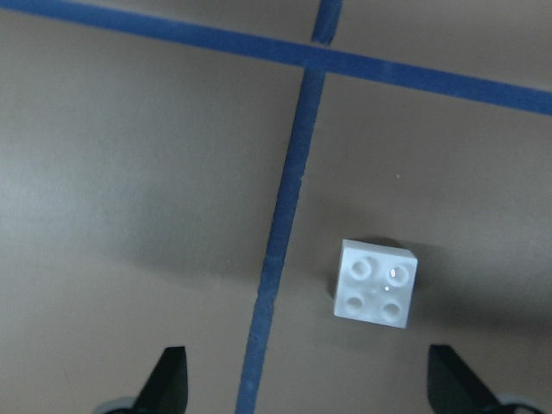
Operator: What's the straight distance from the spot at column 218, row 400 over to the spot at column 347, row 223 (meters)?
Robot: 0.117 meters.
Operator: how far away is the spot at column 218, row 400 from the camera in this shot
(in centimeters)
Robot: 21.4 centimeters.
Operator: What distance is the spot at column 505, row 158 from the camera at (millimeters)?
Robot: 185 millimeters.
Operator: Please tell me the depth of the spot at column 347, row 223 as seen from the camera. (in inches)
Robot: 7.7 inches.
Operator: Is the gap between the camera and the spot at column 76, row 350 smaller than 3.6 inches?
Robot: No.
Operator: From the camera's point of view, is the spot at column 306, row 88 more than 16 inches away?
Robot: No.
